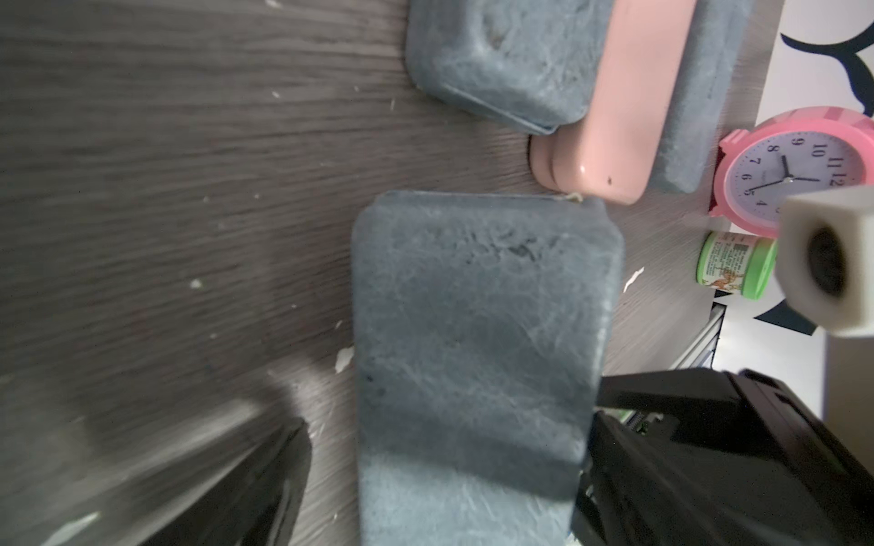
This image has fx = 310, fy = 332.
**lateral offset of the green jar at (735, 264) from the gripper fingers, in centimetres? Number only. Positive means right.**
30.8

**Estimate how much forward motion is left before the fingertips come level with the green jar at (735, 264). Measure in centimetres. Number only.**
22.6

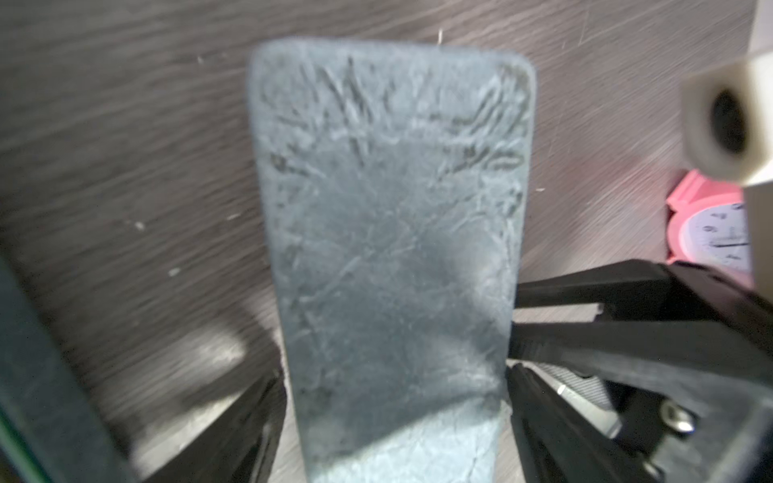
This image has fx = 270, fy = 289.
**lateral offset of the pink clock at (707, 226) from the gripper fingers, in centimetres? Number only. Count right as positive.**
26.4

**Estimate how much forward motion is left before the fingertips come level with the pink clock at (707, 226). Measure in centimetres. Number only.**
14.1

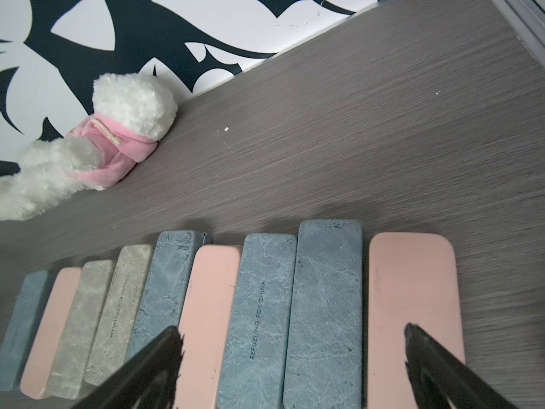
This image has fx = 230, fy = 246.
**lateral offset of the pink case at (411, 301) from the gripper fingers, in centimetres? Number only. Count right as positive.**
9.0

**Estimate how much forward motion is left before the fingertips come level with the pink case at (411, 301). Measure in centimetres. Number only.**
7.2

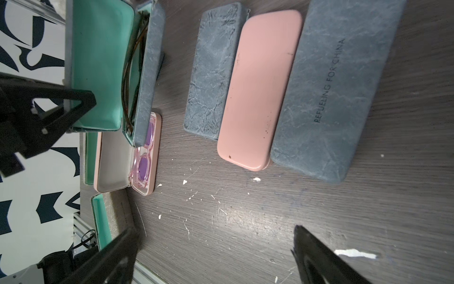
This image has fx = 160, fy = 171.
**lateral offset of the pink case at (258, 90) from the gripper fingers, in centimetres? Number only. Positive means right.**
4.1

**Estimate how much forward motion is left before the fingertips come level with the pink case at (258, 90). Measure in centimetres. Number only.**
12.5

